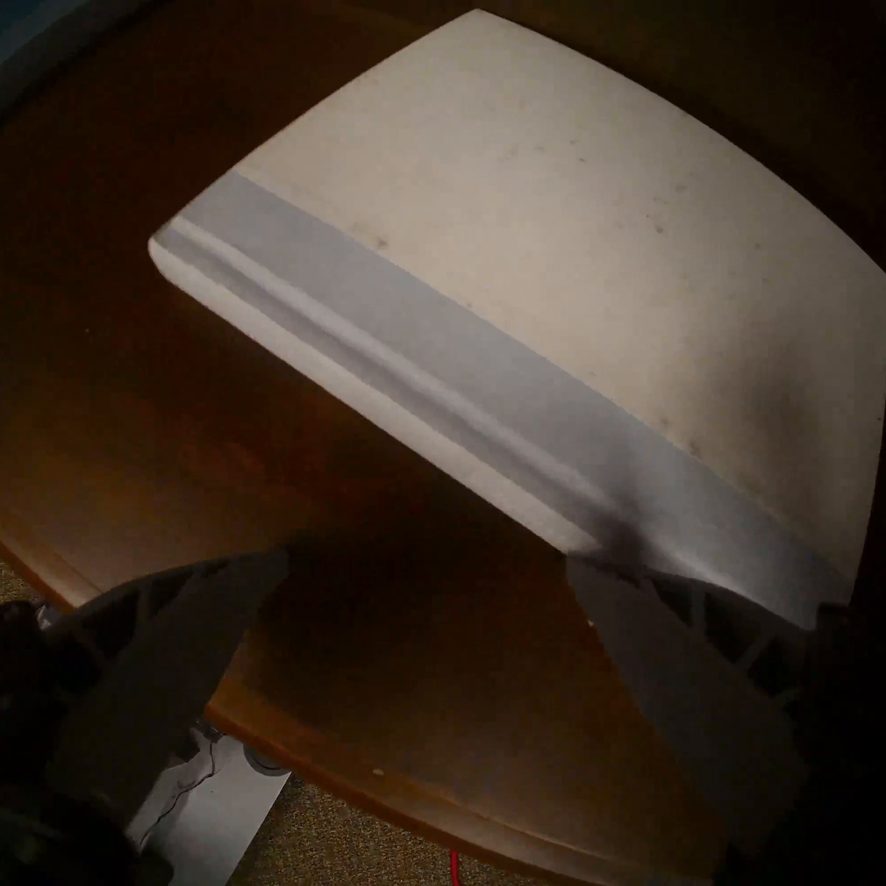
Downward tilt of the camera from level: 73°
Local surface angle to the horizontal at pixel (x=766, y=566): 6°
